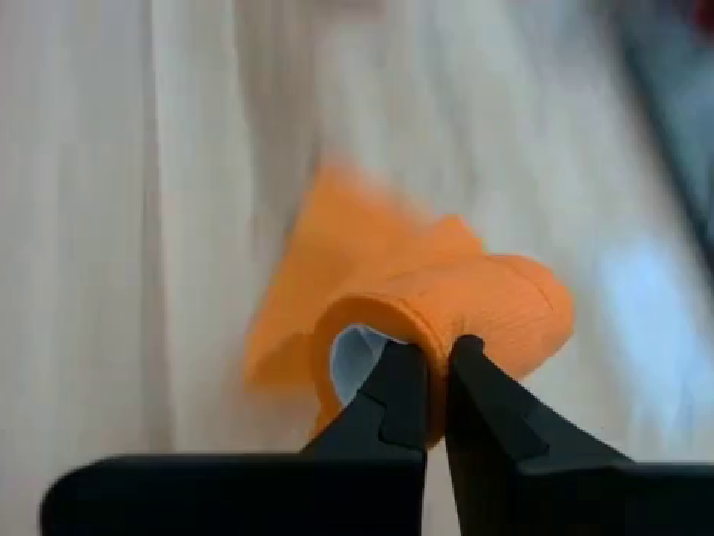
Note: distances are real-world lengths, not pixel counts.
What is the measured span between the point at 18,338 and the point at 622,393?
15.75 inches

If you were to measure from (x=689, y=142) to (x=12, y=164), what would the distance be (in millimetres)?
694

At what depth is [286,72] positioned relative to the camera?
334 millimetres

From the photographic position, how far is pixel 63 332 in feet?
0.694

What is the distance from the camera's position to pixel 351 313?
109 millimetres

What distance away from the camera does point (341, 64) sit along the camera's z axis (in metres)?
0.365

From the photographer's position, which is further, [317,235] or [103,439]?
[317,235]

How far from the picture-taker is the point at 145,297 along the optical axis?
0.764ft

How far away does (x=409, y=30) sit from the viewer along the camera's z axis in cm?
42.7

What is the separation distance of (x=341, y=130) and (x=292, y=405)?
191 millimetres

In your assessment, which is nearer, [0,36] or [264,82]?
[0,36]

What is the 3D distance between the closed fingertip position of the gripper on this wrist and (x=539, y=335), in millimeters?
41

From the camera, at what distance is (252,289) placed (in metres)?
0.260

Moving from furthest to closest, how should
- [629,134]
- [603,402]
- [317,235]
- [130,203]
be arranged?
[629,134] → [603,402] → [317,235] → [130,203]

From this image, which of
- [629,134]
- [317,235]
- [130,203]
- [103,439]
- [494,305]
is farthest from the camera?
[629,134]

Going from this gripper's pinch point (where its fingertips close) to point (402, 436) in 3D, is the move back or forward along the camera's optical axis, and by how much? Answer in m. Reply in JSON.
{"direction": "back", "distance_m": 0.047}

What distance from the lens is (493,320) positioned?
0.380 feet

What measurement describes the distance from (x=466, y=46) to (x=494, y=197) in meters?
0.172

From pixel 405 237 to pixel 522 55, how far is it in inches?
12.71

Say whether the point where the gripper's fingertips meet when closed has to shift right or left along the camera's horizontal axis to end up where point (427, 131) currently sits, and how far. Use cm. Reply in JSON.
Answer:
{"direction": "right", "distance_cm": 3.9}

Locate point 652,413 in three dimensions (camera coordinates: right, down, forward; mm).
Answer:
(248, 122, 386)

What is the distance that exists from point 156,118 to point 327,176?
104 millimetres

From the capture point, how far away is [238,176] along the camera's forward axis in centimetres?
28.3

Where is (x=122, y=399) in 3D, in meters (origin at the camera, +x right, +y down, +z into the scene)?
(-0.100, 0.056, 0.212)

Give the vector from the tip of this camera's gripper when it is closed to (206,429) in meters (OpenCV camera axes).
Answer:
(-0.086, 0.054, 0.115)

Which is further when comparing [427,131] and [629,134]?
[629,134]

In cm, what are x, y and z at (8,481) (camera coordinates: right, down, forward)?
(-12.8, 7.9, 18.5)
